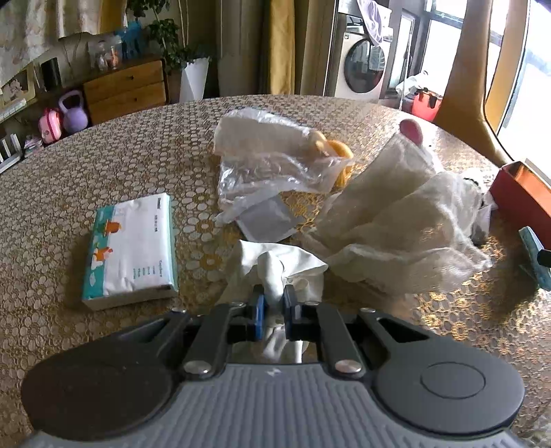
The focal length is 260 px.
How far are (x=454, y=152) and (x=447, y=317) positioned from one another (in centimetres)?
40.9

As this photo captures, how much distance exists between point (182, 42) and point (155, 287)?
1.71 m

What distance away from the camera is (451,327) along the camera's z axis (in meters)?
0.18

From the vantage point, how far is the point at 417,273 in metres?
0.17

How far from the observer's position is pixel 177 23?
3.797 feet

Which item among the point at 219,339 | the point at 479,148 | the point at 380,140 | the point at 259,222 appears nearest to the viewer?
the point at 219,339

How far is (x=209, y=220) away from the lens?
0.26 meters

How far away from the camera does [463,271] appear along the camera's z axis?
0.15m

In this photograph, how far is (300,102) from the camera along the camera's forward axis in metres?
0.52

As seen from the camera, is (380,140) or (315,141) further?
(380,140)

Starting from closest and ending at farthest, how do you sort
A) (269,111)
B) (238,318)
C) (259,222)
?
(238,318) < (259,222) < (269,111)

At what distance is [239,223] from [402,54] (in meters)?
2.60

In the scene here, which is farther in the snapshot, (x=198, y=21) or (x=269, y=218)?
(x=198, y=21)

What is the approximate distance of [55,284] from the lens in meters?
0.18

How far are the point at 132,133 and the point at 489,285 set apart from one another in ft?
1.93

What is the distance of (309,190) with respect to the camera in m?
0.26

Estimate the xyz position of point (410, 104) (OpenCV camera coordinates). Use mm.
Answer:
(1319, -1191, 2013)

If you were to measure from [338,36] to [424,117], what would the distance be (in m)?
1.18

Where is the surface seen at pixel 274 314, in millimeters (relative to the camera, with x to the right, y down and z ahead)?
(1, 40, 115)

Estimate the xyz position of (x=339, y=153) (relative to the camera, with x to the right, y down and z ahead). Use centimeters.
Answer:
(8.2, -9.2, 30.2)

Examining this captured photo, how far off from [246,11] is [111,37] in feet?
2.79

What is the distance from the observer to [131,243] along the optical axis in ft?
0.66

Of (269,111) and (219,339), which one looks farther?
(269,111)
